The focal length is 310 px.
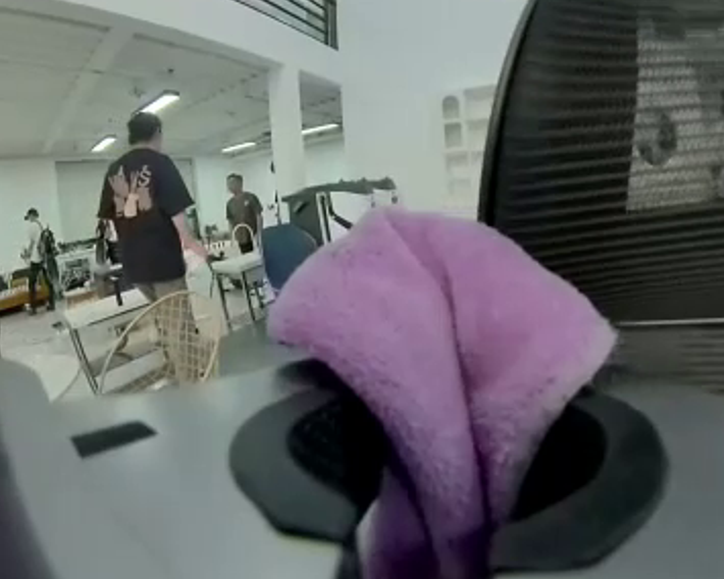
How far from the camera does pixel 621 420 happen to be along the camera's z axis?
0.070 m

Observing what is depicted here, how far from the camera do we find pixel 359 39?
2.811 metres

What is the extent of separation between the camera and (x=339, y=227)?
2.396 meters

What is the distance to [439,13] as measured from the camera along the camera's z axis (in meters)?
2.191

